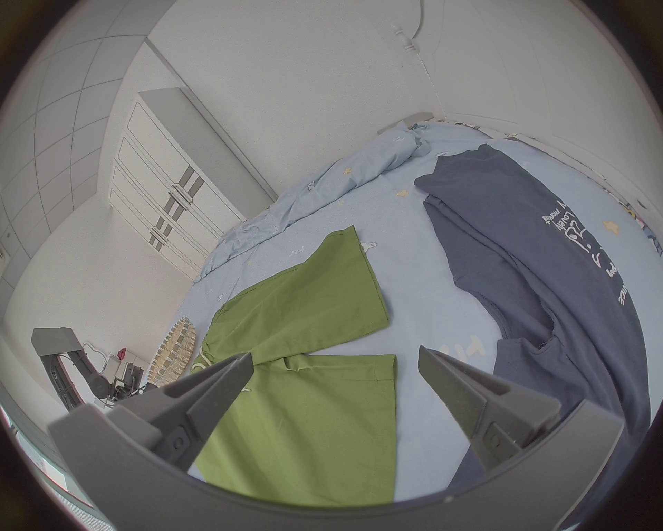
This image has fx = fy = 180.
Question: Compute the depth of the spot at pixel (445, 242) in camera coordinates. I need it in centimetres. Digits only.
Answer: 25.3

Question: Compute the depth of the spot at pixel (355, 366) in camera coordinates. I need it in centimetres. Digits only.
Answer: 20.0

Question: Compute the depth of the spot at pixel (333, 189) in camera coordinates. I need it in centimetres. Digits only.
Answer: 62.4

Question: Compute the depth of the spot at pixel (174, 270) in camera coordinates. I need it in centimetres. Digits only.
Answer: 195.4

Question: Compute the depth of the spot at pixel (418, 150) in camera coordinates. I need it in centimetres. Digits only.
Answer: 50.0

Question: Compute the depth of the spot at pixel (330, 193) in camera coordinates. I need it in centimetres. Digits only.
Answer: 62.7

